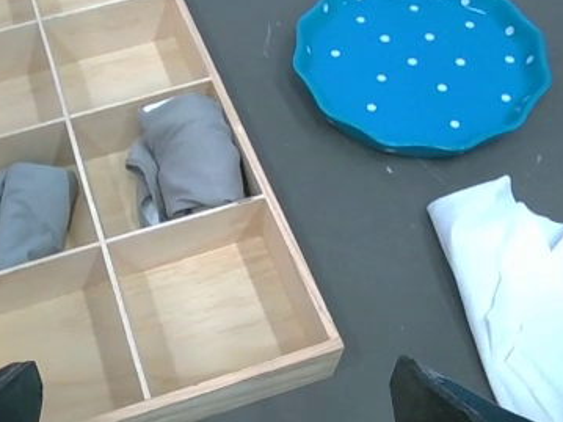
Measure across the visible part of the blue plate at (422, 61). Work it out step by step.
Physical size ≈ 19.5 cm
Edge pixels: (294, 64), (548, 64)
Size in the image = 548 - 294 = 254 px
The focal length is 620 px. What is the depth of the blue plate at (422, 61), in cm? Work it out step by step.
Distance = focal length × physical size / size in the image = 620 × 19.5 / 254 = 47.6 cm
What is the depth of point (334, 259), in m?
0.425
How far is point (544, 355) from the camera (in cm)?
38.7
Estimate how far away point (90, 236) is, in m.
0.428
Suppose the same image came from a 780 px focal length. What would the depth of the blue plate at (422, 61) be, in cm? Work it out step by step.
Distance = focal length × physical size / size in the image = 780 × 19.5 / 254 = 59.9 cm
